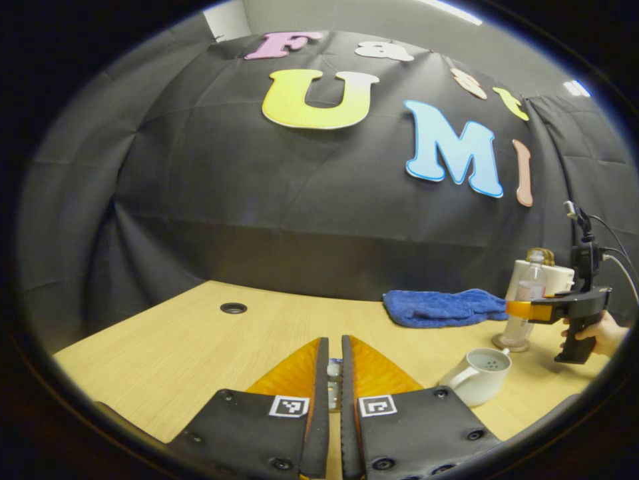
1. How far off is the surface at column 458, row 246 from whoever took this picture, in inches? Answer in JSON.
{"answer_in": 21.1}
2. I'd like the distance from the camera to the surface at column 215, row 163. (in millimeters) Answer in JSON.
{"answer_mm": 512}
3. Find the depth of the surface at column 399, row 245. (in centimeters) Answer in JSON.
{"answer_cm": 53.8}
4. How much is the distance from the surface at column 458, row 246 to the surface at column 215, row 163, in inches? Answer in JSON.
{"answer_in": 29.7}
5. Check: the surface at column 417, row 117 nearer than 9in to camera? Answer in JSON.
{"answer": false}
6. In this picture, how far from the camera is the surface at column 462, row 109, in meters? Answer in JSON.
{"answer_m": 0.505}
